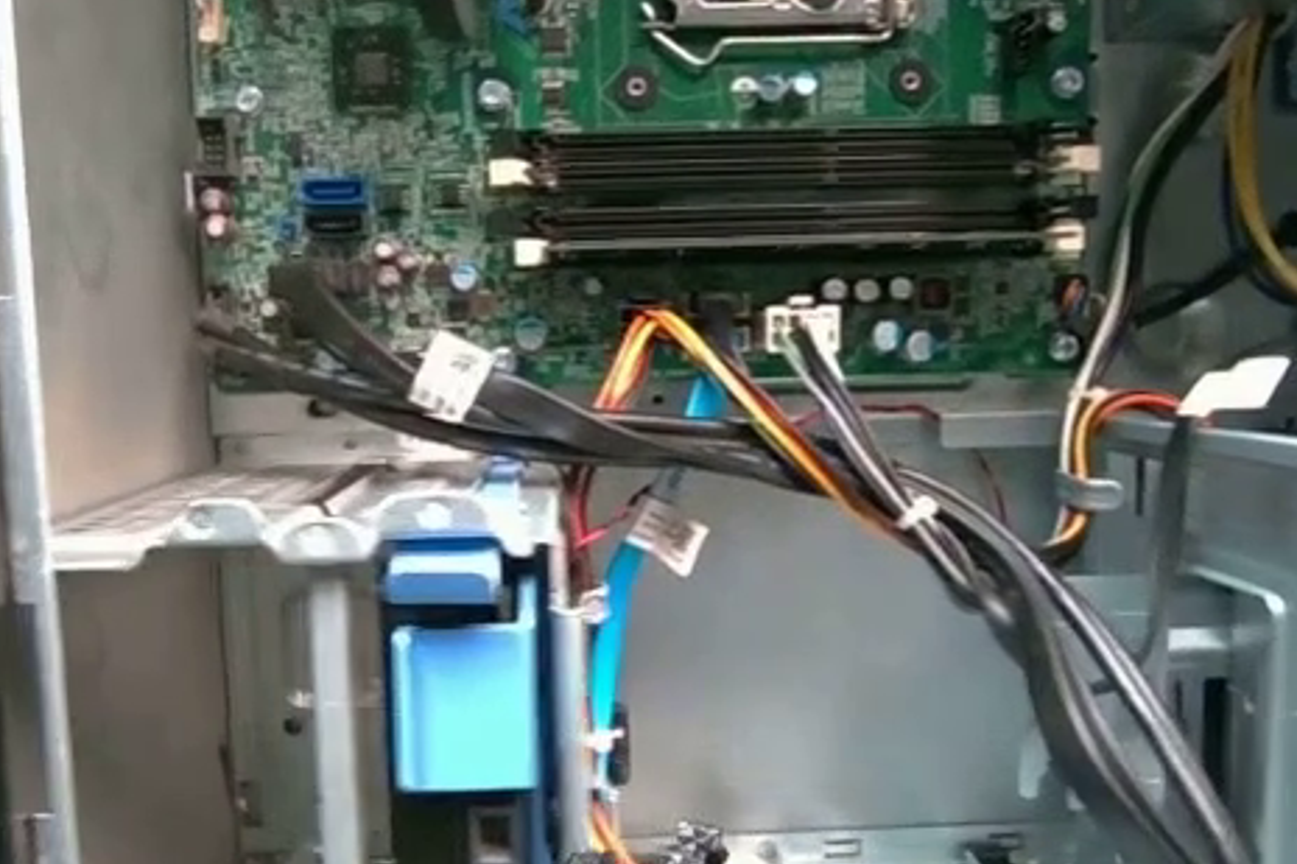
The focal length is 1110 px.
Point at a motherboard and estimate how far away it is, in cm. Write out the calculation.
Pixel: (560, 57)
Opposite edges: (194, 82), (1091, 82)
Apparent size = 1091 - 194 = 897 px
True size ~ 24.5 cm
Depth = focal length * true size / apparent size = 1110 * 24.5 / 897 = 30.3 cm
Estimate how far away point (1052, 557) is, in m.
0.284
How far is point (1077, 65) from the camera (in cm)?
30.3
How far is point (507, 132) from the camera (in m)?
0.283
